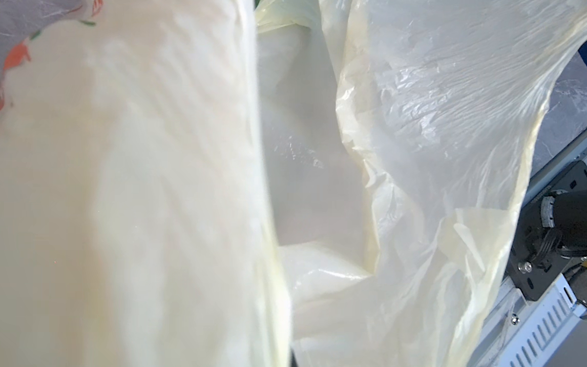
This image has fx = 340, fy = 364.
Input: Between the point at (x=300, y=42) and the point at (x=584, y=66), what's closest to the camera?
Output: the point at (x=300, y=42)
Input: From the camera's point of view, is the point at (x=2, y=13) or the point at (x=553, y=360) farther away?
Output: the point at (x=553, y=360)
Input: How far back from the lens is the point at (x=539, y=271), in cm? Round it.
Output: 41 centimeters
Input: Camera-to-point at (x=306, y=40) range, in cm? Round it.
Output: 33 centimeters
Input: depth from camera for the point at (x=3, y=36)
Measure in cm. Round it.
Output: 23 centimeters
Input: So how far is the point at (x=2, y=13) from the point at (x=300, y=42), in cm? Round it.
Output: 25 centimeters
